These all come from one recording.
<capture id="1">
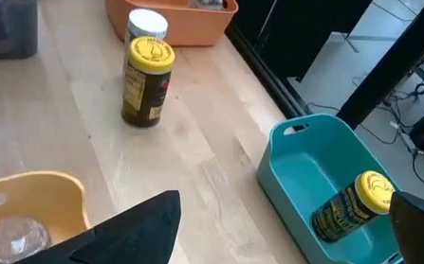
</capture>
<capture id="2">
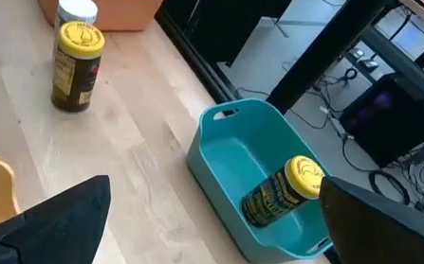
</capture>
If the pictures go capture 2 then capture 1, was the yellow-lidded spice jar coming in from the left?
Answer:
yes
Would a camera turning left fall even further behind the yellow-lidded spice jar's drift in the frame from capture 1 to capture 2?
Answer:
no
